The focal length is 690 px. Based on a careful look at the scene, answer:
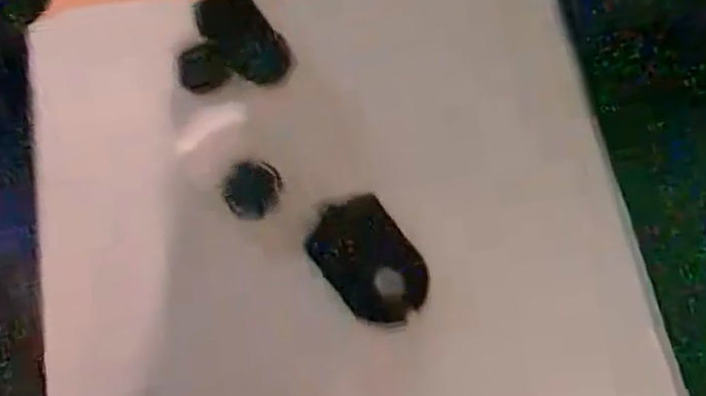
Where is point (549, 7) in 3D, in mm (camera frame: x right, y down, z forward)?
(144, -140, 511)

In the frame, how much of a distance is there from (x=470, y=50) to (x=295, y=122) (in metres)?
0.143

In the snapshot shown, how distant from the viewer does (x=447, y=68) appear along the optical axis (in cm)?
52.8

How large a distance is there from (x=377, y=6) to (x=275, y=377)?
275 mm

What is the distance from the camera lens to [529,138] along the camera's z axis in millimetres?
535

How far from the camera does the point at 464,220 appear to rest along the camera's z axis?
1.767ft

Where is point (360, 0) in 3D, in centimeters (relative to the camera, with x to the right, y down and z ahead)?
(0.6, -14.5, 50.8)

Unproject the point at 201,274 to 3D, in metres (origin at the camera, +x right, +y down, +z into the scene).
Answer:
(-0.101, 0.051, 0.464)

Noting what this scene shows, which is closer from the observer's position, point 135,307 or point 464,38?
point 135,307

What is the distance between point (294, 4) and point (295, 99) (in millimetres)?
71

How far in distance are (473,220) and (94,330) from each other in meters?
0.284

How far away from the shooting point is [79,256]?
440 millimetres

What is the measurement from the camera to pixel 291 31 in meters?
0.515

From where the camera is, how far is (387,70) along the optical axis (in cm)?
52.9

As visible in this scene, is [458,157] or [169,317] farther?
[458,157]

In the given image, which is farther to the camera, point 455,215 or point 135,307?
point 455,215

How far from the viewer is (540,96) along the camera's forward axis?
0.528 metres

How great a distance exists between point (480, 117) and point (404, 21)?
94mm

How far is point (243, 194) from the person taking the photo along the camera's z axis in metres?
0.448

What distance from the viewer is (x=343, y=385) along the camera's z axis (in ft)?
1.547

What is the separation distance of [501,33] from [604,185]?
137 millimetres
